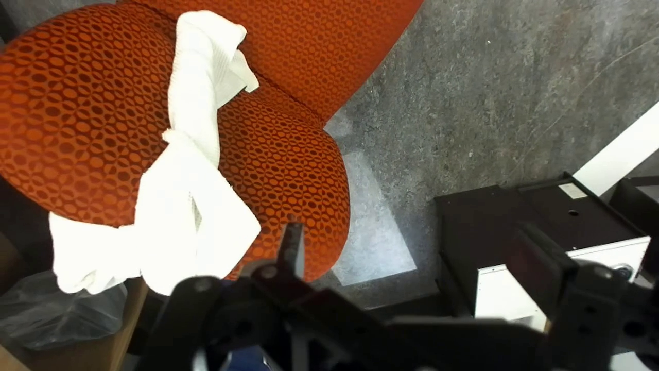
Taking depth into account, pixel x=42, y=151 and the towel near x=193, y=93 are 18.0 cm apart.
As for pixel x=356, y=152 and the towel near x=193, y=93, the farther away is pixel x=356, y=152.
The distance from the camera to pixel x=435, y=41 comes out to 129.1 cm.
